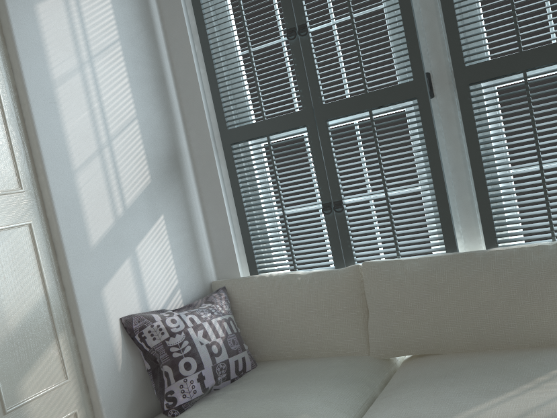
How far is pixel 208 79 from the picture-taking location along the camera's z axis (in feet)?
8.05

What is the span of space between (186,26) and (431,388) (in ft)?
5.60

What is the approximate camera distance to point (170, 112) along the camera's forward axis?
249cm

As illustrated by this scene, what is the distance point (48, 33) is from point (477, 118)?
4.77 feet

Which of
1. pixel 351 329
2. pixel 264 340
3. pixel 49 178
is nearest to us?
pixel 49 178

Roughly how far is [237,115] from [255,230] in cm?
49

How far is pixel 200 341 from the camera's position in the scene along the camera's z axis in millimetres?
2113

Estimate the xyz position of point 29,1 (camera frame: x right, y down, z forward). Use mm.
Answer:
(-798, -665, 1929)

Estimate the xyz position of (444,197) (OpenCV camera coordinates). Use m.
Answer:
(0.58, -0.04, 2.09)

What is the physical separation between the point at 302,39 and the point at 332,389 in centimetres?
127

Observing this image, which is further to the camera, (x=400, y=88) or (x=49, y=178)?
(x=400, y=88)

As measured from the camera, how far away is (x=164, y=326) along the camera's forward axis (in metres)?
2.08

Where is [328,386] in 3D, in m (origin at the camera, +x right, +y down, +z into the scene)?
(0.16, 0.57, 1.92)

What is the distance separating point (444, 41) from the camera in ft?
6.79

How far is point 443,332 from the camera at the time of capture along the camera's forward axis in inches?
78.5

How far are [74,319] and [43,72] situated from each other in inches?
31.5

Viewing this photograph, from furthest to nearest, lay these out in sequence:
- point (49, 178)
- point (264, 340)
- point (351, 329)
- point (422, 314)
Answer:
1. point (264, 340)
2. point (351, 329)
3. point (422, 314)
4. point (49, 178)

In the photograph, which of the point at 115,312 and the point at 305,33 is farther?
the point at 305,33

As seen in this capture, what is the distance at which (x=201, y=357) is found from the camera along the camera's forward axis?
2.08 m

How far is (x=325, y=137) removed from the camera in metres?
2.26

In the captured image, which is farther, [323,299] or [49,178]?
[323,299]

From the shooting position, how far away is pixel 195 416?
1921mm

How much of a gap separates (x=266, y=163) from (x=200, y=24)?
0.62m
